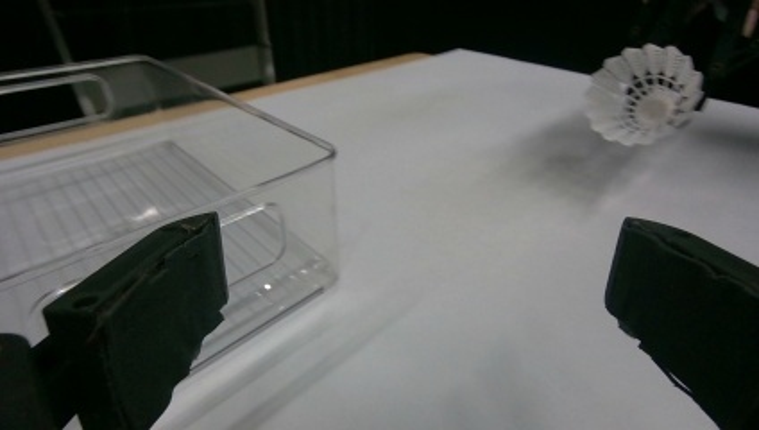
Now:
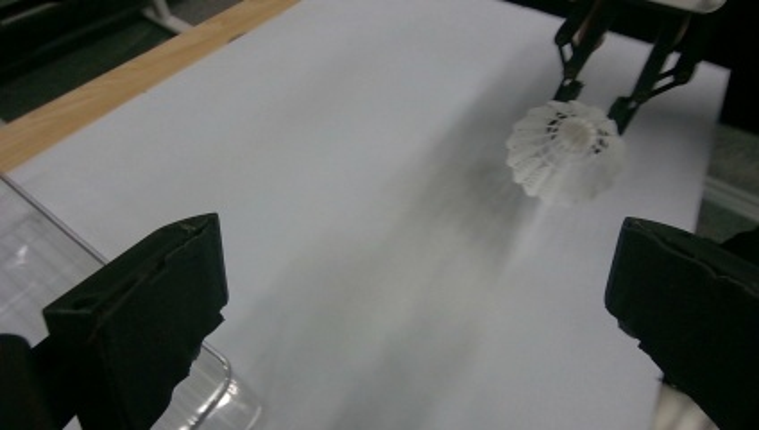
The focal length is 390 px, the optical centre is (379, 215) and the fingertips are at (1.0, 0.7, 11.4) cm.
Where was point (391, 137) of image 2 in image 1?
[477, 132]
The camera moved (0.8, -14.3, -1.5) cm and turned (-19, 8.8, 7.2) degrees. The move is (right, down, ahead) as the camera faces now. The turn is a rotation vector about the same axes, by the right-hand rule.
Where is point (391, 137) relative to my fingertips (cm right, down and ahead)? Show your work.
Same point in image 1: (477, 132)
Lens distortion: small
Without the rotation = (477, 132) rotated by (19, -8.8, -7.2) degrees = (403, -25)
Disparity in y = -25 - 137 = -162 px
Pixels from centre = -25 - 215 = -240 px
Depth = (focal length * move down - pixels from centre * move ahead) / disparity = (390 * (-14.3) - (-240) * (-1.5)) / (-162) = (-5577 - 360) / (-162) = -5937 / (-162) = 36.6 cm
Right of the camera = (x - centre x) * depth / focal length = (391 - 379) * 36.6 / 390 = 1.1 cm
Down from the camera = (y - centre y) * depth / focal length = (137 - 215) * 36.6 / 390 = -7.3 cm
From the fingertips = (right, down, depth) - fingertips = (1.1, -7.3, 36.6) - (1.0, 0.7, 11.4) = (0.1, -8.0, 25.2) cm
Between the fingers? no
